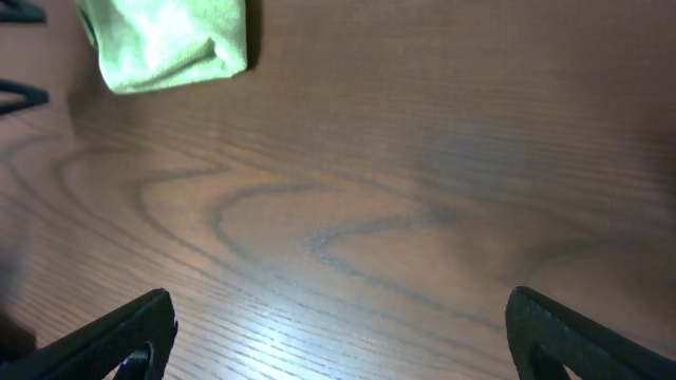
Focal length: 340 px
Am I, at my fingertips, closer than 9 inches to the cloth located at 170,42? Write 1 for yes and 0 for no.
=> 0
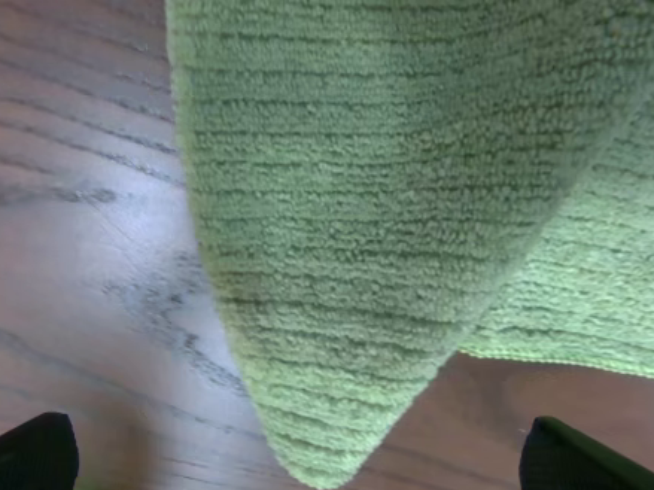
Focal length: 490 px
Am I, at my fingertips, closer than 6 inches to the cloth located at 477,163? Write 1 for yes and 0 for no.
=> 1
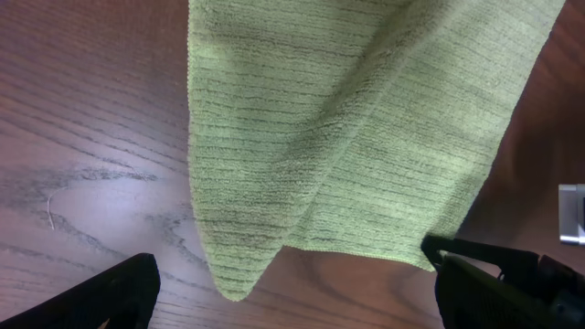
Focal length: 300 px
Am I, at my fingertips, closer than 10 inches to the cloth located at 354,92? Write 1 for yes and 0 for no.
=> 1
